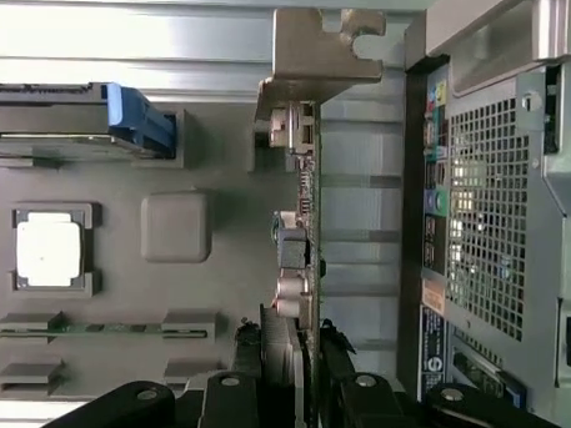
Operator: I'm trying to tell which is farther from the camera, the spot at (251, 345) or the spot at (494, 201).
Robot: spot at (494, 201)
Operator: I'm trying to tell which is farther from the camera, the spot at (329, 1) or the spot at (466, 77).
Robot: spot at (329, 1)
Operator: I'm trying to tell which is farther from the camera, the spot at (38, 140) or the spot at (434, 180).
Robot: spot at (434, 180)
